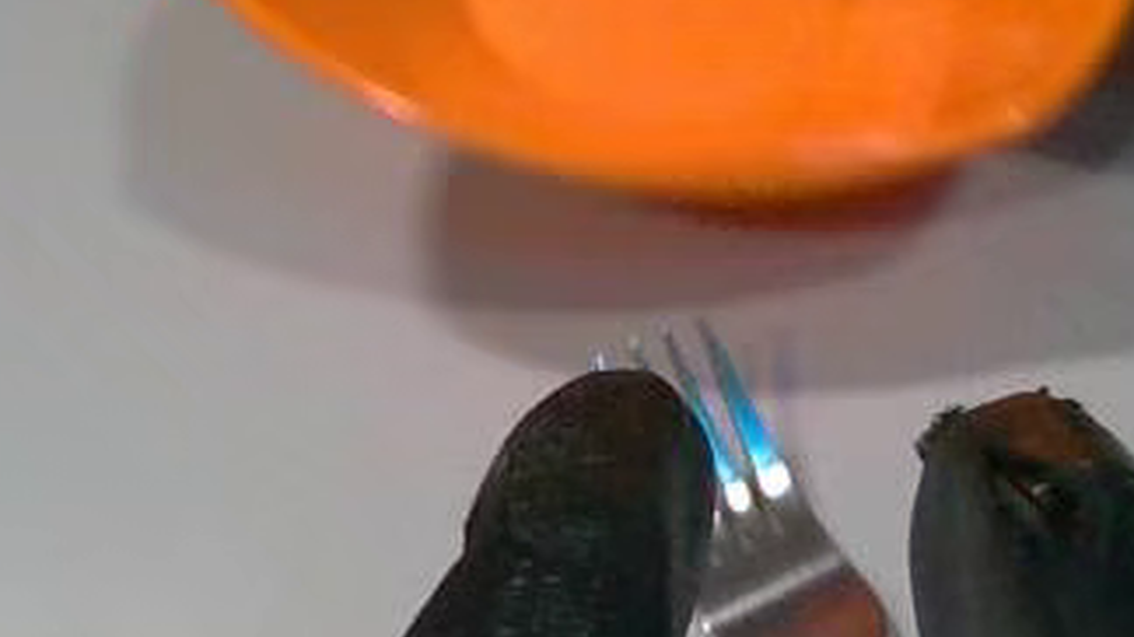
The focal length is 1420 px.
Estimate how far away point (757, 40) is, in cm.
32.2
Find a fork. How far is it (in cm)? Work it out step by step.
Location: (792, 614)
Endpoints: (705, 632), (839, 549)
Apparent size = sqrt((839 - 705)^2 + (632 - 549)^2) = 158 px
True size ≈ 2.5 cm
Depth = focal length * true size / apparent size = 1420 * 2.5 / 158 = 22.5 cm
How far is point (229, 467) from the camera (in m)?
0.242
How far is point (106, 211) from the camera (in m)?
0.295
